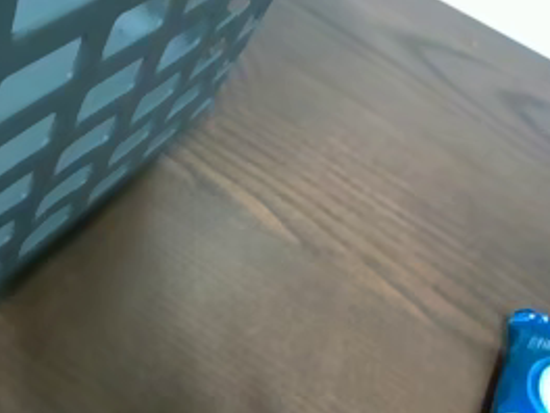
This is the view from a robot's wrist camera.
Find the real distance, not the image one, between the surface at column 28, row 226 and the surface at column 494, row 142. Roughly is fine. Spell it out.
Three hundred fifty millimetres.
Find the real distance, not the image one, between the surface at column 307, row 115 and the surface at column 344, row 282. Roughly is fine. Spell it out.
One hundred eighteen millimetres.
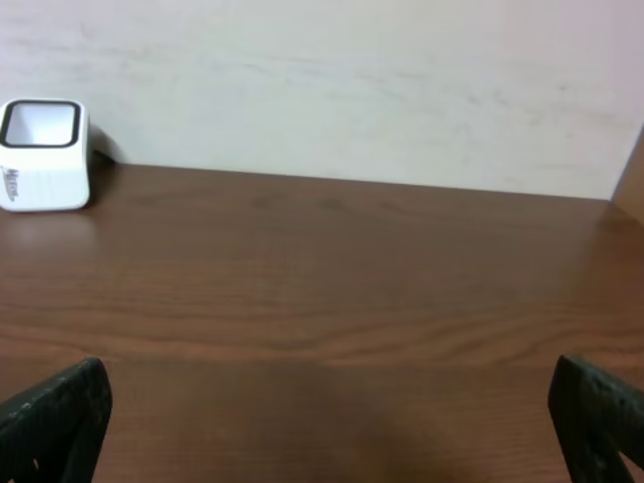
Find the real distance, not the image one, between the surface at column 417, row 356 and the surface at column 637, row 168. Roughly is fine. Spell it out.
Five hundred eleven millimetres.
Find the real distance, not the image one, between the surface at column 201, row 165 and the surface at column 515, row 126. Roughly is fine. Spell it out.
Four hundred thirty-five millimetres.
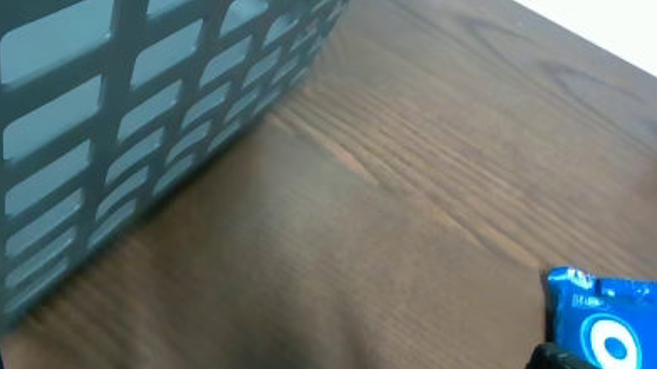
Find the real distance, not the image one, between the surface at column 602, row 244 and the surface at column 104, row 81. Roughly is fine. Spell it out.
Three hundred fifty-five millimetres.
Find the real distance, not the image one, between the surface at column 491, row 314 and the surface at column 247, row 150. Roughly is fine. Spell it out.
One hundred sixty-two millimetres.
